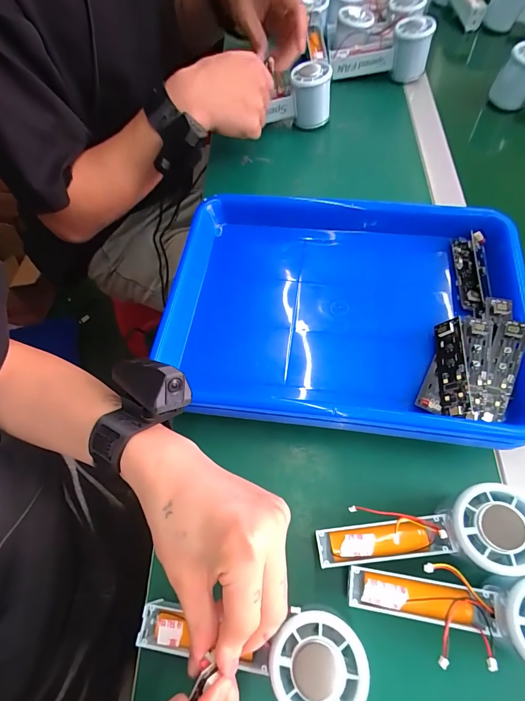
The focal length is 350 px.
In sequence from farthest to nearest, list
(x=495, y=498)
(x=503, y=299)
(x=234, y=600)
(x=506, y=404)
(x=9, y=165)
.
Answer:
1. (x=9, y=165)
2. (x=503, y=299)
3. (x=506, y=404)
4. (x=495, y=498)
5. (x=234, y=600)

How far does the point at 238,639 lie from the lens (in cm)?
16.6

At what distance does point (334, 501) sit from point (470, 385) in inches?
5.90

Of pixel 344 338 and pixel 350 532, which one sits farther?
pixel 344 338

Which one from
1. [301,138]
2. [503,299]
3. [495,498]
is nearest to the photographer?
[495,498]

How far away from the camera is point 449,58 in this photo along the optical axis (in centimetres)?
79.1

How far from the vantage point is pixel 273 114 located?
55.2 cm

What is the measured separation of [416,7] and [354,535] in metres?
0.791

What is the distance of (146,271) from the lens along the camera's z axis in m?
0.675

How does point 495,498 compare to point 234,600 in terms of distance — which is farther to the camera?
point 495,498

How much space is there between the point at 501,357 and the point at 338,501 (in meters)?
0.187

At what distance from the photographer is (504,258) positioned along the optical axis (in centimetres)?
34.8

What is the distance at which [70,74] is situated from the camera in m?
0.440

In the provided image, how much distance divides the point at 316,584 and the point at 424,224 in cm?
37.1

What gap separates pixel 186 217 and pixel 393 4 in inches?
18.83

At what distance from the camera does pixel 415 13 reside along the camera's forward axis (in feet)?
2.028

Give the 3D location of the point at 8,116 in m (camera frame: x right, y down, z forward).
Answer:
(-0.262, -0.235, 0.390)

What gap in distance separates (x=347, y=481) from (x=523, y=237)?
0.811 metres

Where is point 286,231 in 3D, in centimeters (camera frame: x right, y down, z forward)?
(2.8, -13.1, 41.9)

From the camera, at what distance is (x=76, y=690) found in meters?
0.266

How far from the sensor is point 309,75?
0.520m

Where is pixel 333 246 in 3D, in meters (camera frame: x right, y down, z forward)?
(0.082, -0.113, 0.413)

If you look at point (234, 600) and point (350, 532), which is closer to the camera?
point (234, 600)
